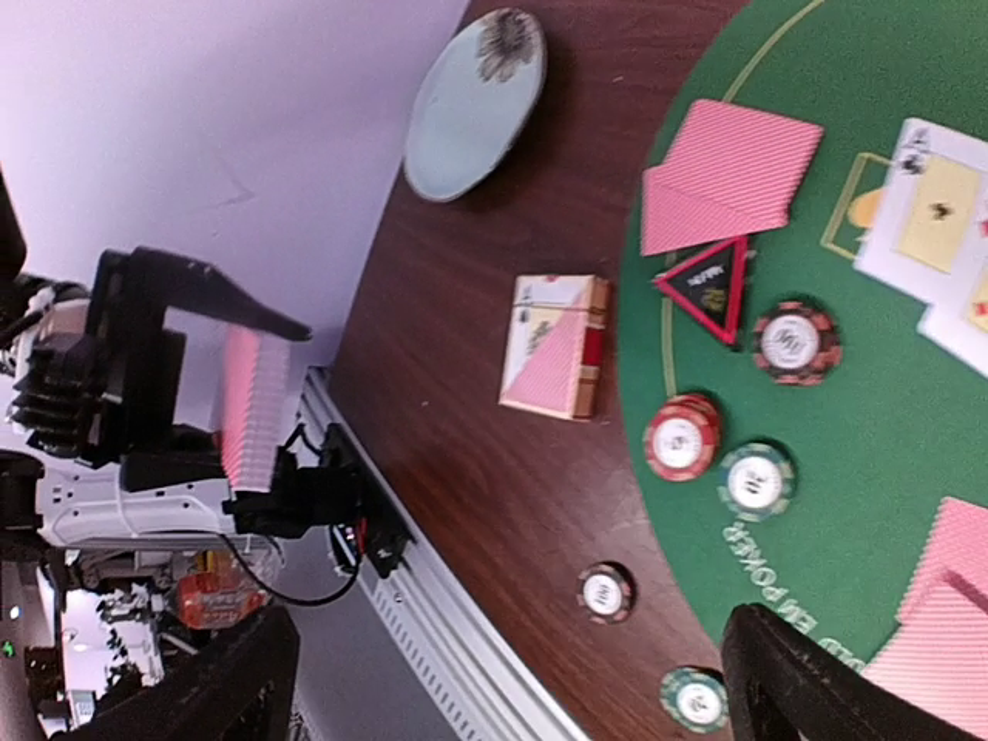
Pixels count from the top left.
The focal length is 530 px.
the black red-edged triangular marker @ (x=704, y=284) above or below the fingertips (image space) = above
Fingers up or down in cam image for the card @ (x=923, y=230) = up
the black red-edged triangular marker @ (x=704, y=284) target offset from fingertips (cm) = right: 10.7, up: 2.1 and forward: 19.9
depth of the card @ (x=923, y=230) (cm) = 18.5
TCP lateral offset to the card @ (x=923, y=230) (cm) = right: 19.6
